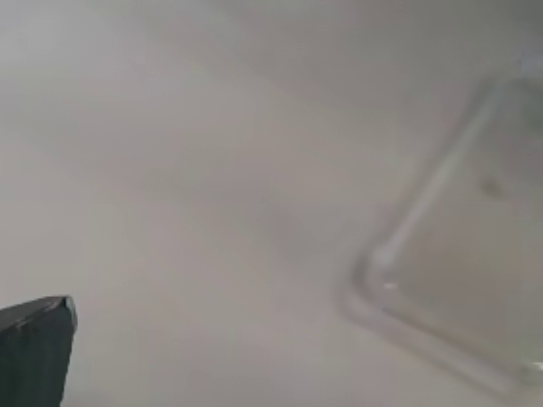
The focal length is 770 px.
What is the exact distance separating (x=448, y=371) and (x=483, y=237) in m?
0.048

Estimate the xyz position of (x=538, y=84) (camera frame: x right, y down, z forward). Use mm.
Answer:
(91, -41, 268)

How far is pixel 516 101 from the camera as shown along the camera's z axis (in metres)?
0.261

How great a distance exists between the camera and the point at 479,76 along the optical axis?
270 mm

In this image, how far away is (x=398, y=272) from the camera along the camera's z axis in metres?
0.210

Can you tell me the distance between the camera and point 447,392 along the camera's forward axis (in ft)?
0.606

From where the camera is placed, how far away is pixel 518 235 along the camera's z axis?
0.222 metres

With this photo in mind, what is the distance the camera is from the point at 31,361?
8.6 cm

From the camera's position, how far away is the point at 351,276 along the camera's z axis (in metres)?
0.207

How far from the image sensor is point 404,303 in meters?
0.203

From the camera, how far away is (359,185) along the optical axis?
0.232 metres

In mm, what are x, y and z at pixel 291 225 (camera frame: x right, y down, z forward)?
(6, 7, 218)

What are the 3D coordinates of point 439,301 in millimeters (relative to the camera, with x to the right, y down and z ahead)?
(45, 26, 204)
